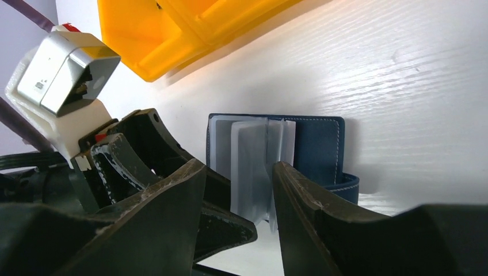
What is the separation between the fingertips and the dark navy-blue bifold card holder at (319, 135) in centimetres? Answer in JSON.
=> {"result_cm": 8.5}
